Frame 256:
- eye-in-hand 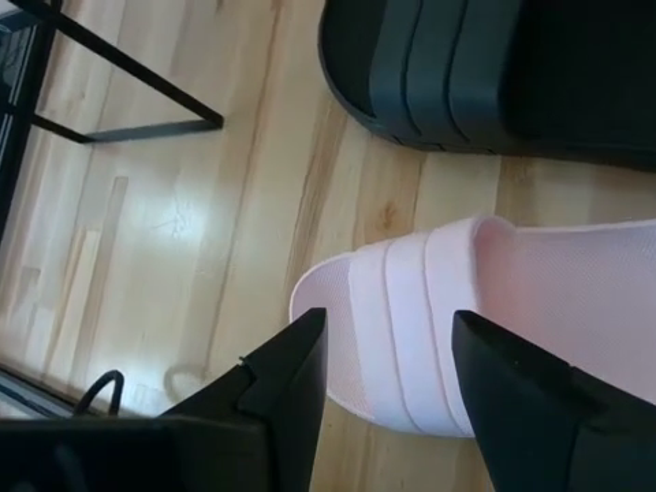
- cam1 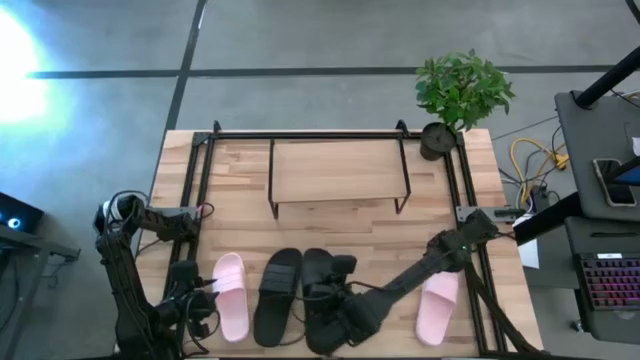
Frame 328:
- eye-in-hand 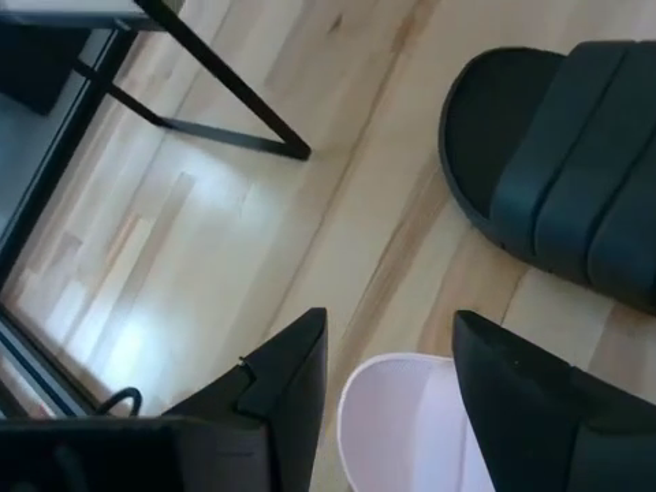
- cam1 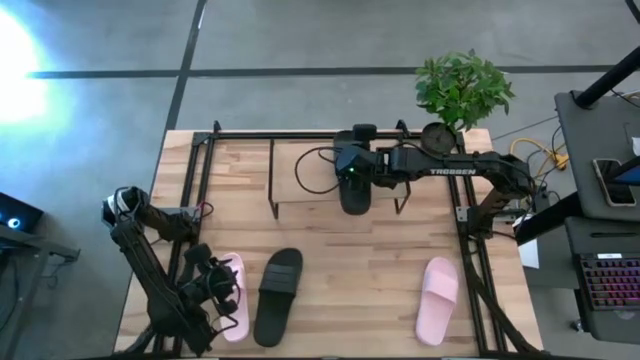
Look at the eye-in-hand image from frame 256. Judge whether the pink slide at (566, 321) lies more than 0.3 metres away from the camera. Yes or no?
No.
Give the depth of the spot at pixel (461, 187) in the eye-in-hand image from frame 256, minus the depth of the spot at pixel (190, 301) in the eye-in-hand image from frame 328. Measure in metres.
-0.107 metres.
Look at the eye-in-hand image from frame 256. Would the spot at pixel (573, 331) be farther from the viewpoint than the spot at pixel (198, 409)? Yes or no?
Yes.
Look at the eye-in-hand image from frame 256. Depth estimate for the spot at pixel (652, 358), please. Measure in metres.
About 0.187 metres.
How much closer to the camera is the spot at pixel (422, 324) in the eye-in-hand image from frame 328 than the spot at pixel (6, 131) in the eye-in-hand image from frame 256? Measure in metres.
0.260 metres.
